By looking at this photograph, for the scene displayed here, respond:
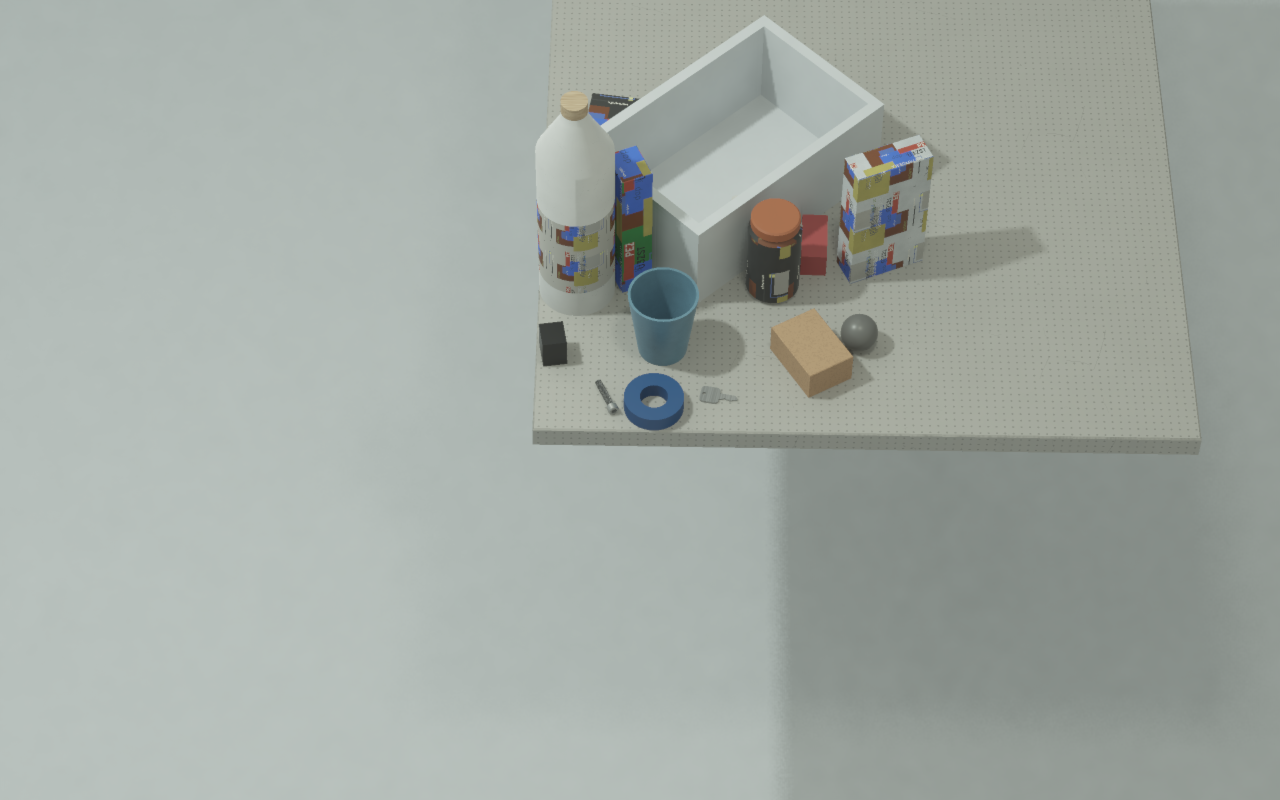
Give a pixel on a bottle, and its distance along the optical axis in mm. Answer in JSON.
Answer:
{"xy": [575, 210], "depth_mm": 3594}

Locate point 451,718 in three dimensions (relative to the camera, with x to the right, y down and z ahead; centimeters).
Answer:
(-24.8, 42.0, 427.1)

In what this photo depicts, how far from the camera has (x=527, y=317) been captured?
4701 millimetres

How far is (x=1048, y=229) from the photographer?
3823 millimetres

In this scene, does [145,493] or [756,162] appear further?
[145,493]

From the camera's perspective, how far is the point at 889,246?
12.284ft

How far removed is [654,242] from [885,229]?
10.48 inches

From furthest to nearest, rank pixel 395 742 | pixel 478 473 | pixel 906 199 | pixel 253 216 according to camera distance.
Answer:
pixel 253 216 > pixel 478 473 > pixel 395 742 > pixel 906 199

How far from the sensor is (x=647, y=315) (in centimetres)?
369.9

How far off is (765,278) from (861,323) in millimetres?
124

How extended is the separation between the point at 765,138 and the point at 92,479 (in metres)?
1.176

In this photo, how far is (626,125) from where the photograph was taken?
377.4 cm

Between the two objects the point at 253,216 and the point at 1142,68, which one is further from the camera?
the point at 253,216

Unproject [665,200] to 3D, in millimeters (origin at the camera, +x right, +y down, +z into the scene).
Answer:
(29, -227, 3687)

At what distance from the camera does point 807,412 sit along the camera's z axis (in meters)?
3.650

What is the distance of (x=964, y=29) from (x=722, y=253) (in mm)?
525

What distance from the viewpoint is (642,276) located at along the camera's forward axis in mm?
3655

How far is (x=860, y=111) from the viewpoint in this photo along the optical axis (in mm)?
3775
